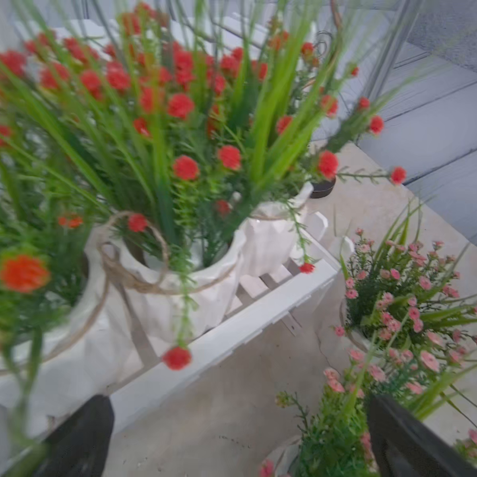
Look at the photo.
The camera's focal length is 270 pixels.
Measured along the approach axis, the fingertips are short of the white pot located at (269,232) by 132 millimeters.
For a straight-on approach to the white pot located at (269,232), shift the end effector 31 millimeters to the right and 4 millimeters up.
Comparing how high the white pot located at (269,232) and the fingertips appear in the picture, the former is higher.
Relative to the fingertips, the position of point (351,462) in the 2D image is lower.
